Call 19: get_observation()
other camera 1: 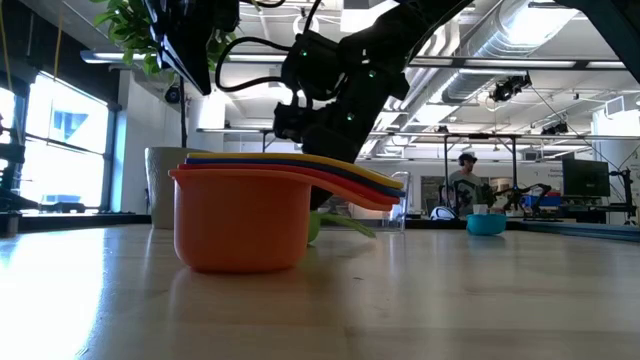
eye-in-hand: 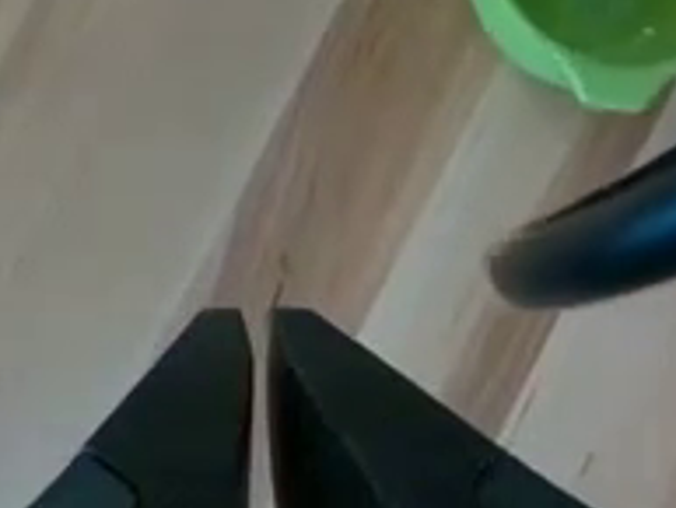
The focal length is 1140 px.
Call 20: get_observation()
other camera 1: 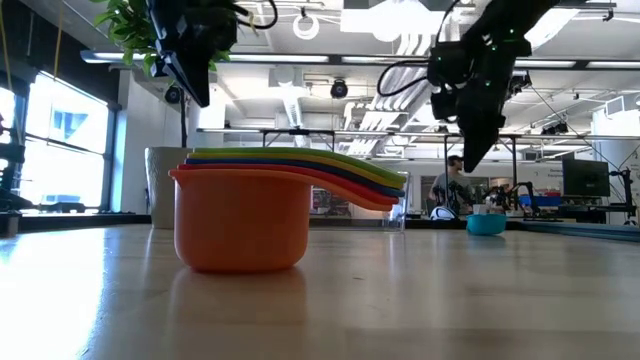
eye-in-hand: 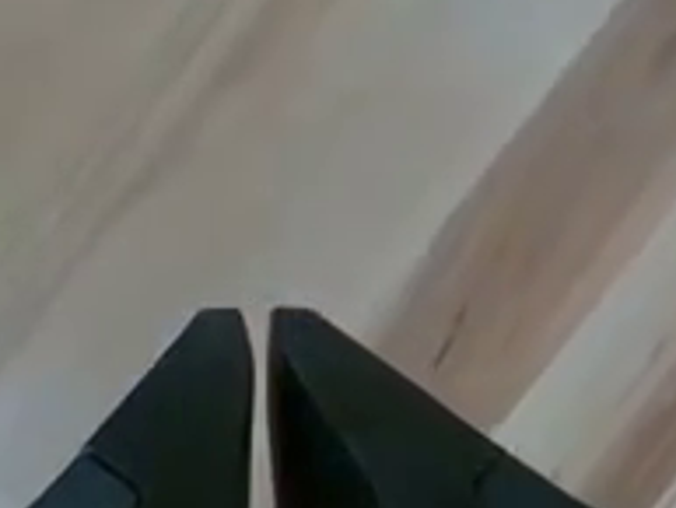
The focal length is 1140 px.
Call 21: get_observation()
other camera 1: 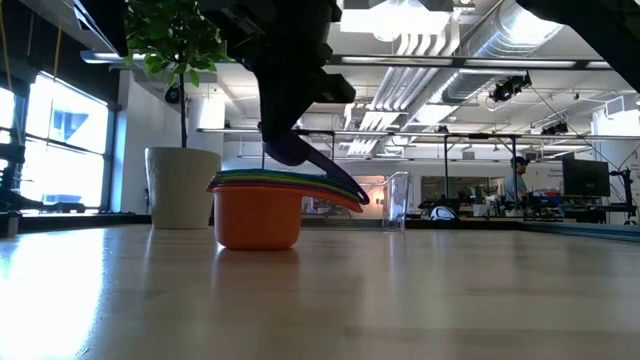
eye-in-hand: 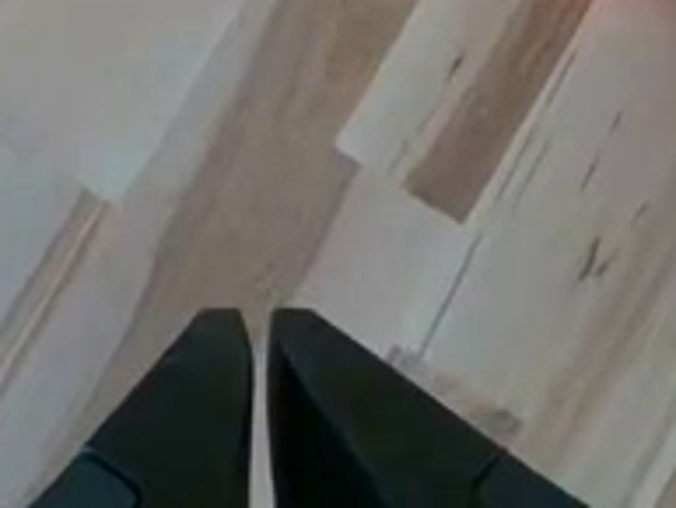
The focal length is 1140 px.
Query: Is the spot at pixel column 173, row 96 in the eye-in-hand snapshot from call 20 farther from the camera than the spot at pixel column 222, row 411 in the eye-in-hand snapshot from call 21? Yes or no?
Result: Yes
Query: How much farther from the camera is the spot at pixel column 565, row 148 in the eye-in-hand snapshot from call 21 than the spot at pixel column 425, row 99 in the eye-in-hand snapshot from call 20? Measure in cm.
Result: 4.6
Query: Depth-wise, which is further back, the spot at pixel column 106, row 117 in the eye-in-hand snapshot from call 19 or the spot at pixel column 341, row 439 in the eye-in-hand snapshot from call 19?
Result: spot at pixel column 106, row 117 in the eye-in-hand snapshot from call 19
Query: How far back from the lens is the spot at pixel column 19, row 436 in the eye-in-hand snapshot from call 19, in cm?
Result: 28.5
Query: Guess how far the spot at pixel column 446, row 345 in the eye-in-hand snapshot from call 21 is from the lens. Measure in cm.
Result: 34.1
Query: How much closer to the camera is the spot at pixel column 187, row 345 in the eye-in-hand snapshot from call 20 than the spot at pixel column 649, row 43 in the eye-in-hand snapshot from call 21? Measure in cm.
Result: 25.4
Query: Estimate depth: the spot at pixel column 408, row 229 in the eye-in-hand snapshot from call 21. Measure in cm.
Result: 33.9
